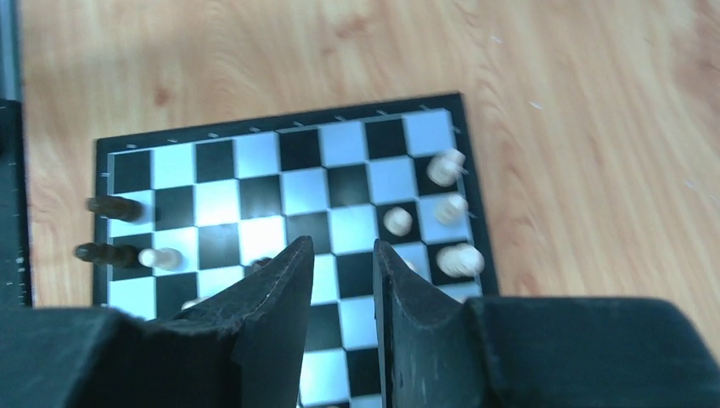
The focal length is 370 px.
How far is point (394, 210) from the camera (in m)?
0.258
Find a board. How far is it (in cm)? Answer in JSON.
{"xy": [244, 184], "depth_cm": 26.6}
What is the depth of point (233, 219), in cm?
26.1
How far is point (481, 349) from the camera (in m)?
0.032
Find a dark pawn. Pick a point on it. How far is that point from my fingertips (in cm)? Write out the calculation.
Where the fingertips would meet: at (341, 246), depth ≈ 14.9 cm
Dark pawn: at (113, 207), depth ≈ 24.0 cm
Forward = object depth − fingertip depth = 24.0 − 14.9 = 9.1 cm
Right of the fingertips ≈ -15.6 cm
Down from the fingertips ≈ -1.4 cm
Total distance = √(forward² + right² + down²) = √(9.1² + (-15.6)² + (-1.4)²) = 18.1 cm
